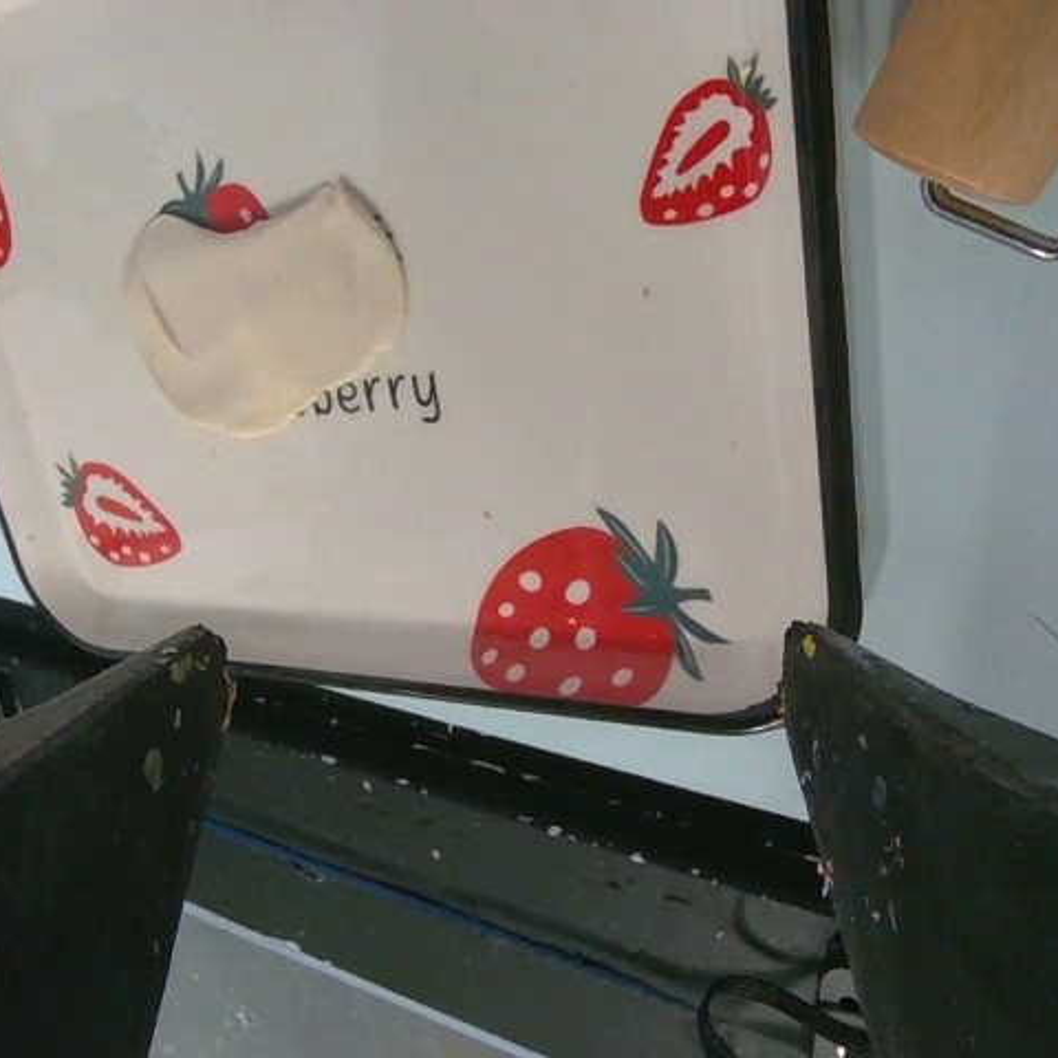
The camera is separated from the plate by 30cm.
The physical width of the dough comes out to 6cm.
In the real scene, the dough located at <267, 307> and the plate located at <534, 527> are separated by 11cm, point to point.
